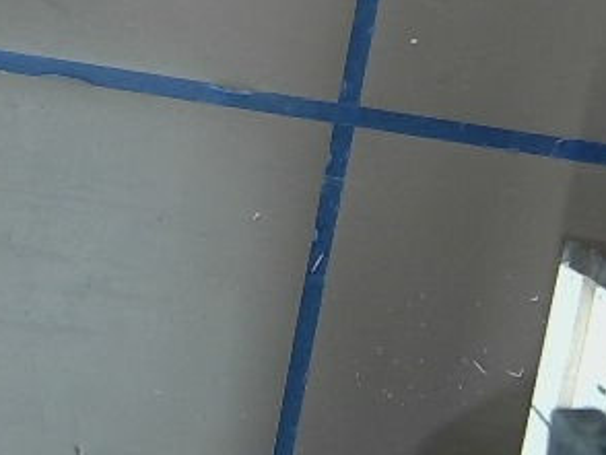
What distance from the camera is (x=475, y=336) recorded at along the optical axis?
18.71 inches

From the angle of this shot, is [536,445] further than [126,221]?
No

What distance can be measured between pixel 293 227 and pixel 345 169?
0.036 m

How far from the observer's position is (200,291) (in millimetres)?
463

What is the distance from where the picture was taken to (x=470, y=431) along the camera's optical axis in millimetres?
486

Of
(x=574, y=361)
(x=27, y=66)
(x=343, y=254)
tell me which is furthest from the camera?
(x=343, y=254)

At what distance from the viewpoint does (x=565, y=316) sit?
13.42 inches

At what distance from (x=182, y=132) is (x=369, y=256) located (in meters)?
0.106

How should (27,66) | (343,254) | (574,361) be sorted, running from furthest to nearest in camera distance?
(343,254)
(27,66)
(574,361)

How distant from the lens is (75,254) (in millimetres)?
456

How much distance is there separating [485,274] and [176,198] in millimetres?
150

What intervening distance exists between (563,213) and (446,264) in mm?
58

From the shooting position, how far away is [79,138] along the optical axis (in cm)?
44.4

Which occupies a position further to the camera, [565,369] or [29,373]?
[29,373]

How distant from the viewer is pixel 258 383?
47.5 centimetres

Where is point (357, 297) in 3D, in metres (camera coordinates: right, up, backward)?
(0.025, -0.033, -0.468)

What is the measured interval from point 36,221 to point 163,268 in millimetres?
65

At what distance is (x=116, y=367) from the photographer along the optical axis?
0.469 metres

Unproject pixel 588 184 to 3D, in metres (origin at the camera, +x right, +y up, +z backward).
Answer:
(0.130, 0.020, -0.462)

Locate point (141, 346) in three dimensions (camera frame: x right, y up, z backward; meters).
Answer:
(-0.079, -0.058, -0.468)

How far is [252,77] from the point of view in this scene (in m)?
0.442

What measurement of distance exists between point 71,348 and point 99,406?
0.033m

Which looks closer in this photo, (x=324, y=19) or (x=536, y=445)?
(x=536, y=445)
